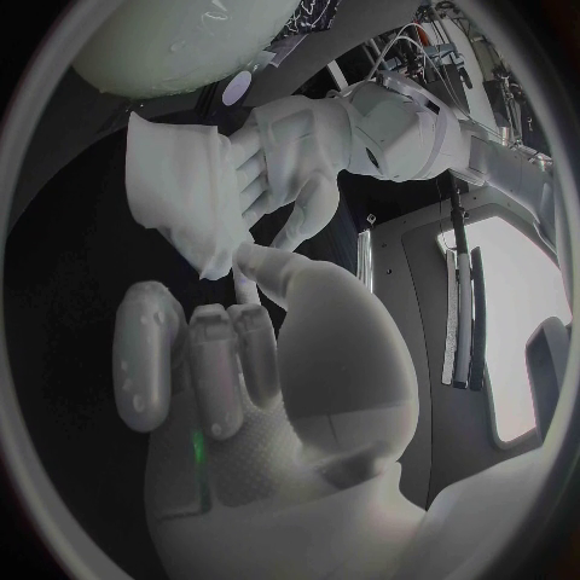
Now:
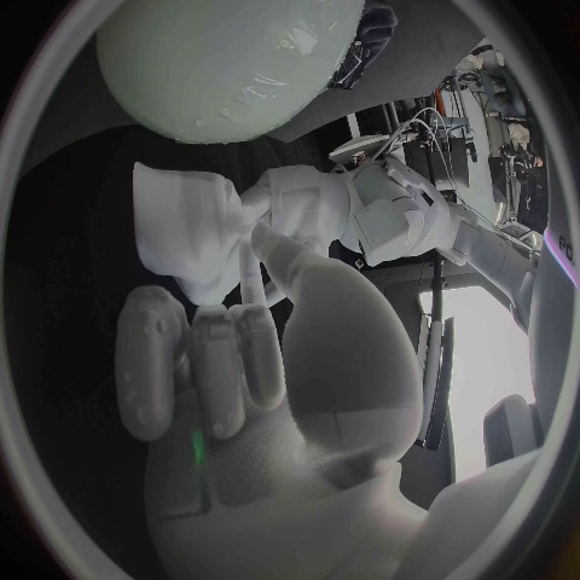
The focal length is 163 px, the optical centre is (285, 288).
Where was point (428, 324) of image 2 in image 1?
[454, 259]
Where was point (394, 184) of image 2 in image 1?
[394, 93]
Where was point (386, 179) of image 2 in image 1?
[384, 91]
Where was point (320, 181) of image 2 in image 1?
[312, 105]
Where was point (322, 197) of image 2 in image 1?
[316, 120]
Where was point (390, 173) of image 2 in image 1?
[387, 82]
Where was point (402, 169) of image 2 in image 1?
[399, 77]
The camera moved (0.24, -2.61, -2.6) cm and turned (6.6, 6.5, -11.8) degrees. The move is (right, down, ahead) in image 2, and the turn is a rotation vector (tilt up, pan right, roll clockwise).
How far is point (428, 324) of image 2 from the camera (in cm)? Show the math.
Same point in image 1: (454, 259)
Lens distortion: too large to triangulate
Estimated depth ≈ 45.6 cm
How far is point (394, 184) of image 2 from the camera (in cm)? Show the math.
Same point in image 1: (394, 93)
Lens distortion: too large to triangulate
Estimated depth ≈ 15.7 cm
